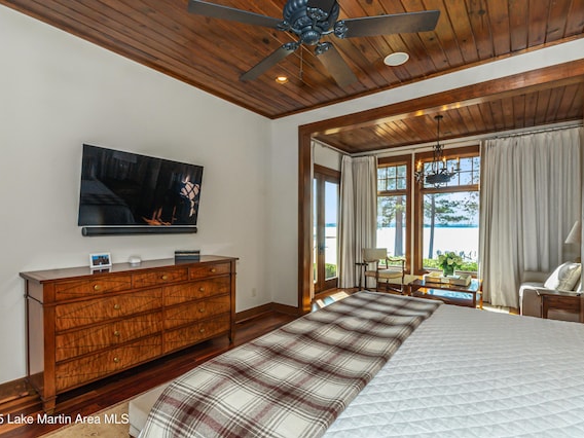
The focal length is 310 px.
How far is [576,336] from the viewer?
1.63 m

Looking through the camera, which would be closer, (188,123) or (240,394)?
(240,394)

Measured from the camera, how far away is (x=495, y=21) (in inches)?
91.5

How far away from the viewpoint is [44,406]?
6.65 ft

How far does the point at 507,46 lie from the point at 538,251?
10.5 ft

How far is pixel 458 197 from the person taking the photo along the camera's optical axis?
5376 millimetres

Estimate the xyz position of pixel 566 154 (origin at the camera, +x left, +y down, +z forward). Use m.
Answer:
(-3.88, -0.91, 4.29)

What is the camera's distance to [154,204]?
3030mm

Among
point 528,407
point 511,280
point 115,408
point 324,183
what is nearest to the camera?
point 528,407

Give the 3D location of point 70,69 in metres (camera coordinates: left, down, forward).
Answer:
(1.82, -1.23, 2.53)

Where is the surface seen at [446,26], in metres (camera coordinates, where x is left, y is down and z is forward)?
(-1.22, -1.52, 2.40)

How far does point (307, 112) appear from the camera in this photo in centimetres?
420

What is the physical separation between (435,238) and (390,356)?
469 centimetres

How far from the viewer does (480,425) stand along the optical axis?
3.03 ft

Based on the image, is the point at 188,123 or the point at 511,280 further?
the point at 511,280

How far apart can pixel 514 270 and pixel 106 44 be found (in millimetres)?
5824

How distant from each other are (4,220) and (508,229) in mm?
5905

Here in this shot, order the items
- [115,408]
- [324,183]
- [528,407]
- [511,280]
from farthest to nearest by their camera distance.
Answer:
[324,183], [511,280], [115,408], [528,407]

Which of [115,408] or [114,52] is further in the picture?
[114,52]

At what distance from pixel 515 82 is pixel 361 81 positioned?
143 cm

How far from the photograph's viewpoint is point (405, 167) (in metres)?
5.90

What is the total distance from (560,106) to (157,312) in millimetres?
5178

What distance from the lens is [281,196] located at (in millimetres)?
4456
